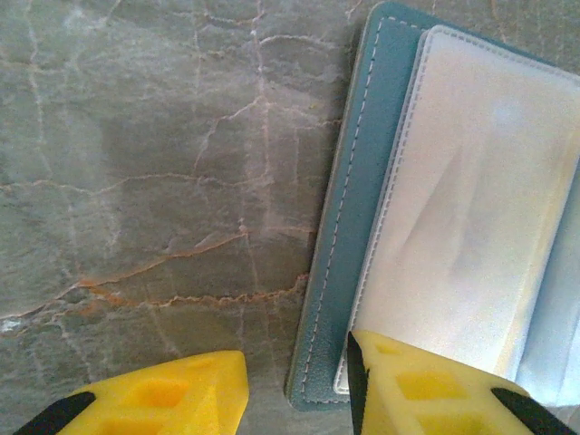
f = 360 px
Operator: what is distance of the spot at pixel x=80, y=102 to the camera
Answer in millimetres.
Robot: ~72 millimetres
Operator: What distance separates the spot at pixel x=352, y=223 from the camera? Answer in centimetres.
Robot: ~8.9 centimetres
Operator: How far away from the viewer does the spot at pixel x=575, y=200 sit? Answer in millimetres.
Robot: ~103 millimetres
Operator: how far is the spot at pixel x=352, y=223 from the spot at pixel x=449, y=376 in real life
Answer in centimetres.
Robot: ~3.9 centimetres
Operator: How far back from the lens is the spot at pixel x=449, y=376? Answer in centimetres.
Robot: ~6.7 centimetres
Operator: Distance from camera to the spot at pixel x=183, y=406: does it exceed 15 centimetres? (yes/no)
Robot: no
